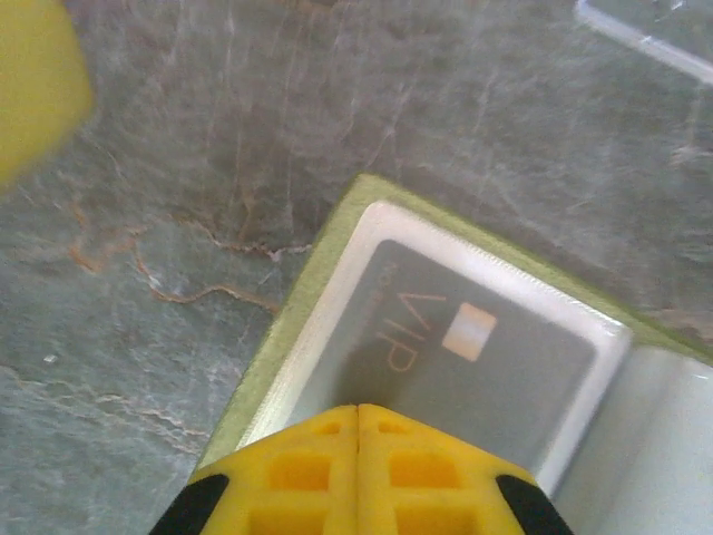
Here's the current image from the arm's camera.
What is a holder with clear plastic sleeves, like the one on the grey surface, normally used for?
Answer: It is normally used for storing and protecting cards.
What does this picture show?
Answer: A close-up view of an open green-edged card holder with a grey card in a clear sleeve, lying on a grey stone-like surface beneath yellow gripper fingers.
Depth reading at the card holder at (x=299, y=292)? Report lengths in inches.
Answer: ~4.2 in
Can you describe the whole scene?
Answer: A green-edged card holder lies open on a mottled grey stone-like surface with brownish veins, and a grey card marked VIP sits in one of its clear sleeves. Yellow gripper fingers reach in from the bottom of the view. A blurry yellow object is at the upper left, and part of a clear object shows at the upper right.
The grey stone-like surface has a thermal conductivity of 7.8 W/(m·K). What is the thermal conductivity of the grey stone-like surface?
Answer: The thermal conductivity of the grey stone-like surface is 7.8 W/(m·K).
